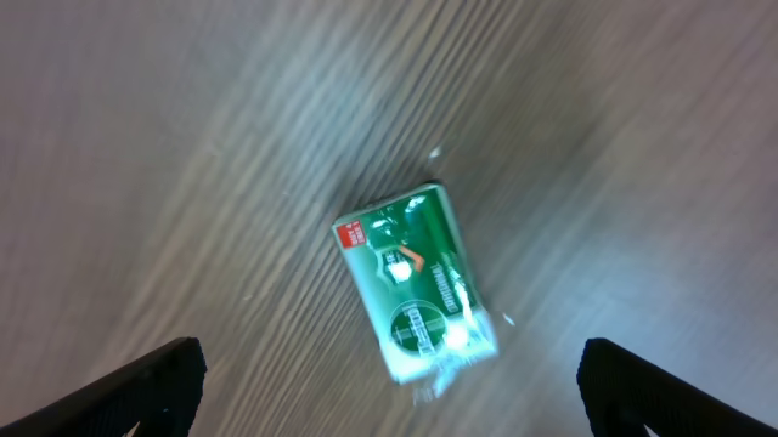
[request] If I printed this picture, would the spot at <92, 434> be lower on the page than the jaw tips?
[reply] yes
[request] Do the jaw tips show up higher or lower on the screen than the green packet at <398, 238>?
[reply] lower
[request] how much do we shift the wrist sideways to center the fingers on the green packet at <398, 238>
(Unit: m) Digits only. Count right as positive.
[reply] 0.005
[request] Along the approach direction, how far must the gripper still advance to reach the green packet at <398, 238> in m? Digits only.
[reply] 0.089
